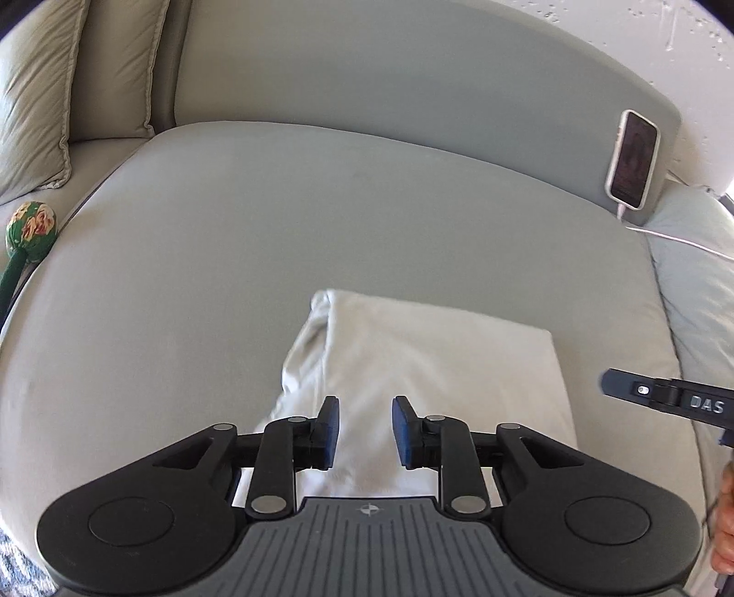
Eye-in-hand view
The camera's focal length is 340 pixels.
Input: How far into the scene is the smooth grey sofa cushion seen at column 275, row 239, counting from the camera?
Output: About 29.2 centimetres.
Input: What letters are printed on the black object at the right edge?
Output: DAS
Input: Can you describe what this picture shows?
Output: A black two-jawed gripper is over a folded white cloth on a grey sofa, with a phone plugged into a white cable propped against the backrest, a green-handled object with a patterned round head at the left, and part of a hand at the right edge.
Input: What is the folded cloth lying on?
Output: A grey sofa seat
